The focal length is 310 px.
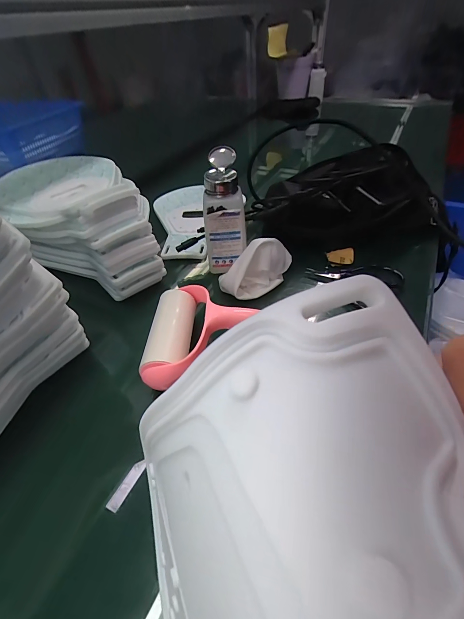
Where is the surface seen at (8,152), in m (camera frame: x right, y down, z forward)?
(-0.489, -0.344, 0.671)

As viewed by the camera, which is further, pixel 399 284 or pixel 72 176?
pixel 72 176

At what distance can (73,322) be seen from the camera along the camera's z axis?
0.31m

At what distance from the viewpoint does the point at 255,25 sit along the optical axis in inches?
38.02

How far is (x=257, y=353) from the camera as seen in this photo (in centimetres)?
8.0

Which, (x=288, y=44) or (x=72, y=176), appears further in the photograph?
(x=288, y=44)

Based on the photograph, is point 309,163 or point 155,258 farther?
point 309,163

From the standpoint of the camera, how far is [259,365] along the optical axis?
7.8cm

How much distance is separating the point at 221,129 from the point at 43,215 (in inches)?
42.24

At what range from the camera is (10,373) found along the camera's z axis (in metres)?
0.27

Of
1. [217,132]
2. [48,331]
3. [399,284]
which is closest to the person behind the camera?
[48,331]

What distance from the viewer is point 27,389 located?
0.970 ft

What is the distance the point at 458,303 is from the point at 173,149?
4.792ft

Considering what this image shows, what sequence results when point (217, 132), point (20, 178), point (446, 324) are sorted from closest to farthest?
point (20, 178), point (446, 324), point (217, 132)

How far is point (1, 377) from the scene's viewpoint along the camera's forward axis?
10.33 inches

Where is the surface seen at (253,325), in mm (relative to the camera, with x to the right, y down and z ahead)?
(6, 4, 84)

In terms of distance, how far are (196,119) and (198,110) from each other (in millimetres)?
59

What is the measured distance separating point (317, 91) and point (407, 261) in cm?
107.1

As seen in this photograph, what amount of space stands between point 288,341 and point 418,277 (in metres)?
0.41

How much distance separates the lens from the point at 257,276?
0.40 meters

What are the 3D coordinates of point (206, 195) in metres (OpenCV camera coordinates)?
(-0.030, -0.136, 0.368)

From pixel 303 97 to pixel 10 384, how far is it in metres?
1.18

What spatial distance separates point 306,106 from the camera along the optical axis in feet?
3.31
